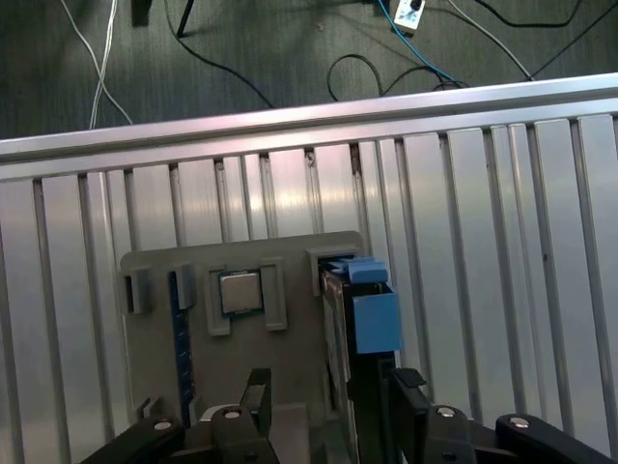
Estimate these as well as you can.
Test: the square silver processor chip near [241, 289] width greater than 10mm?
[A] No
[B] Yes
[B]
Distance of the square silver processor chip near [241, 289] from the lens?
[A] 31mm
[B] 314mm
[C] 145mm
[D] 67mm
[B]
